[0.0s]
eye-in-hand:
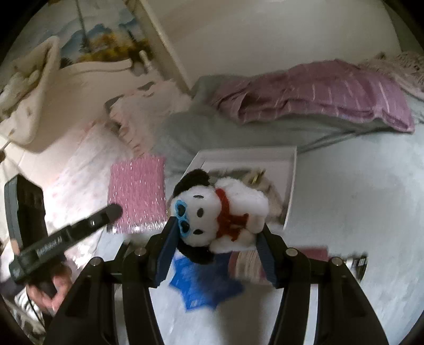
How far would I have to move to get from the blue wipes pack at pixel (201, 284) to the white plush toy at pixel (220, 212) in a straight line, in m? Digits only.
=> 0.198
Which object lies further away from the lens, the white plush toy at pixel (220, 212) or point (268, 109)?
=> point (268, 109)
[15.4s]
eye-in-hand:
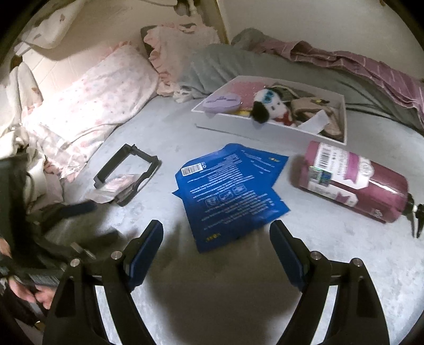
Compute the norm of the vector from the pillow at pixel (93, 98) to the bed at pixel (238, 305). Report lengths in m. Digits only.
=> 0.663
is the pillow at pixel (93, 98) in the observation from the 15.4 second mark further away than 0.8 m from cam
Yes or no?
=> no
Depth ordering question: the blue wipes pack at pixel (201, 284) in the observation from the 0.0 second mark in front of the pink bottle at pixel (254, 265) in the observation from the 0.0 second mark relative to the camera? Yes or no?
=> no
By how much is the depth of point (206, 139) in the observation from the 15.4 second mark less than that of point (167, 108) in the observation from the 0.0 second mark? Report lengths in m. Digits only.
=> 0.679
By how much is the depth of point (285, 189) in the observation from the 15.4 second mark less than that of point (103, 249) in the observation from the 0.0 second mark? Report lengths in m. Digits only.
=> 0.218
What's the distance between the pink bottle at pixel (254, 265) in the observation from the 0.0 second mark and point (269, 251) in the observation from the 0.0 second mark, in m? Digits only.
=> 0.133
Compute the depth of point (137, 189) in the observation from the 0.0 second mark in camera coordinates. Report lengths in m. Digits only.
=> 0.179
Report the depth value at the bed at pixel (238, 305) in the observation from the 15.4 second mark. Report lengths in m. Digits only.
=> 0.103
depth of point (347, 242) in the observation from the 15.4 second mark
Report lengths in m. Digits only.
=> 0.108
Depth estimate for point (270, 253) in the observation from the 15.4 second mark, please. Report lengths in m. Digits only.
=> 0.130
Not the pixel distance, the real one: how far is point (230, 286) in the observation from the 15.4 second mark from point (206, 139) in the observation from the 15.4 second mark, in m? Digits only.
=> 0.228
